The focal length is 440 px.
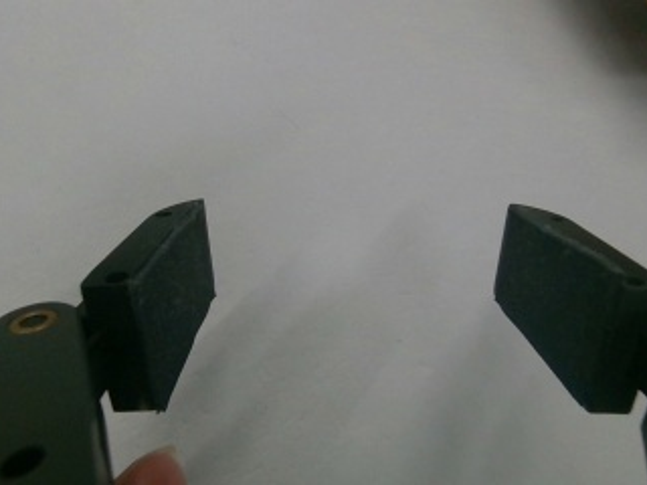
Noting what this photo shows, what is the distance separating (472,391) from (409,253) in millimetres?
44

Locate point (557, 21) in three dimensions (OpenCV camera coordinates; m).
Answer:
(0.109, -0.104, 0.203)

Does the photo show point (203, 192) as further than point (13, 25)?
No

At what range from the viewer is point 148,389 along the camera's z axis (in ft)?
0.242

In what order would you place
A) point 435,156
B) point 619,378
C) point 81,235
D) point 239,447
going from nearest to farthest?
point 619,378
point 239,447
point 81,235
point 435,156

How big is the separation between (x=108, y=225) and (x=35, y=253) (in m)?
0.022

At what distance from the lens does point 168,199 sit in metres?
0.142

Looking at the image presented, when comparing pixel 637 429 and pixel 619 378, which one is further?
pixel 637 429

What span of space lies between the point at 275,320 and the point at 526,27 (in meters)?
0.178

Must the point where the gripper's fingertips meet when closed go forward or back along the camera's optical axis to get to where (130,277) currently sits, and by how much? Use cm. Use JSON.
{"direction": "back", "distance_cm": 3.8}

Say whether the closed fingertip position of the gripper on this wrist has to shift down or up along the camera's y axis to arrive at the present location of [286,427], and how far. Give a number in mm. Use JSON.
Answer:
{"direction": "down", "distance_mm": 52}

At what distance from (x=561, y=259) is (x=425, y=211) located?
67 millimetres

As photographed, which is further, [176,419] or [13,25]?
[13,25]

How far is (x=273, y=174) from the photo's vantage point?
0.492 feet

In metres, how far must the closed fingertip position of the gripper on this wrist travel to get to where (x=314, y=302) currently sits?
0.032

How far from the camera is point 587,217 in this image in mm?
151

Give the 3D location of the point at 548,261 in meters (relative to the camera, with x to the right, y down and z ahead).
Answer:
(0.045, 0.004, 0.086)

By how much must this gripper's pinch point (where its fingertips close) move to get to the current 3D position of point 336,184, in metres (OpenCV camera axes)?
(-0.001, -0.015, 0.042)

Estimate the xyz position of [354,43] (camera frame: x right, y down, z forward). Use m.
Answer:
(0.013, -0.085, 0.186)

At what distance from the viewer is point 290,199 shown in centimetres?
14.6

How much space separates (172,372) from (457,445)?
2.99 inches

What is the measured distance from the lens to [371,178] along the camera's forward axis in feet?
0.499

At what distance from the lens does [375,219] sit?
0.144 meters

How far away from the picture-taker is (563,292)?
0.271ft

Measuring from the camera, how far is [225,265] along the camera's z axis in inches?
5.22

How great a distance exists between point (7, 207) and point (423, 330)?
13.3 cm

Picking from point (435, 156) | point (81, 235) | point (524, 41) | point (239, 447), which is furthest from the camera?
point (524, 41)
